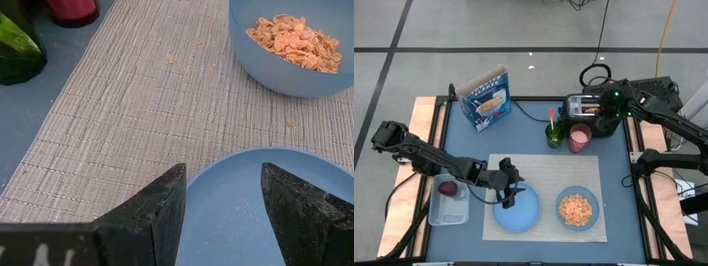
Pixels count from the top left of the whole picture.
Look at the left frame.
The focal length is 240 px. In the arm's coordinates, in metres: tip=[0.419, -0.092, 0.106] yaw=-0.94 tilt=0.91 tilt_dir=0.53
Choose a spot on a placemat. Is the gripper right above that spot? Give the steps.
Placemat: at (189, 96)
Where the gripper would land: (202, 220)
Error right in the image ≈ -0.015 m
Error up in the image ≈ 0.127 m
Image right, in the arm's axes = (cos(yaw), sin(yaw)) = (cos(-0.94), sin(-0.94)) = (0.590, -0.808)
Image up, in the arm's axes = (-sin(yaw), cos(yaw)) = (0.808, 0.590)
Move = error right × image right + error up × image up = -0.015 × (0.590, -0.808) + 0.127 × (0.808, 0.590) = (0.094, 0.087) m
Goal = tip + move = (0.419, -0.092) + (0.094, 0.087) = (0.513, -0.005) m
Length of the move = √(0.094² + 0.087²) = 0.128 m
Lined up (within 0.02 m)? 0.128 ≥ 0.02, so no
